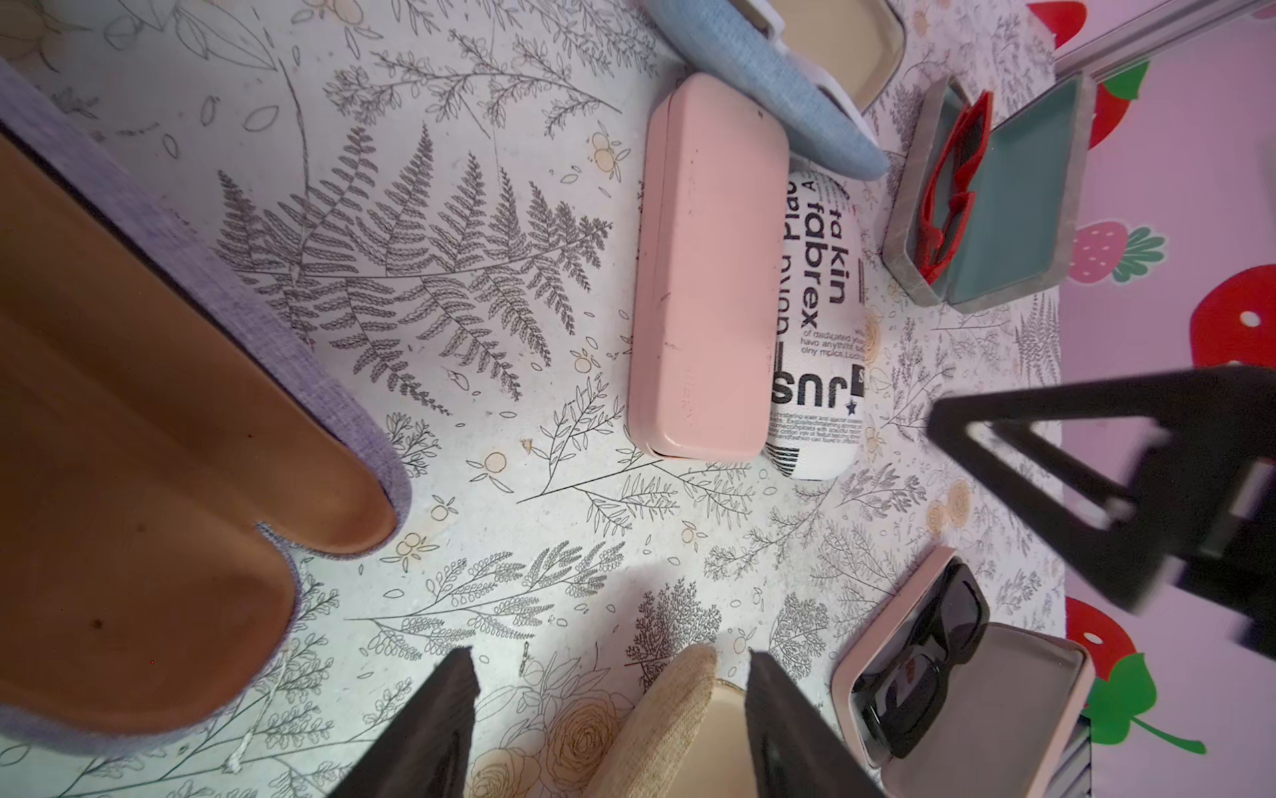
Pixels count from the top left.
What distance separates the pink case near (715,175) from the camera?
8.0 inches.
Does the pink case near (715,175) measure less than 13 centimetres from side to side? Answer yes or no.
Yes.
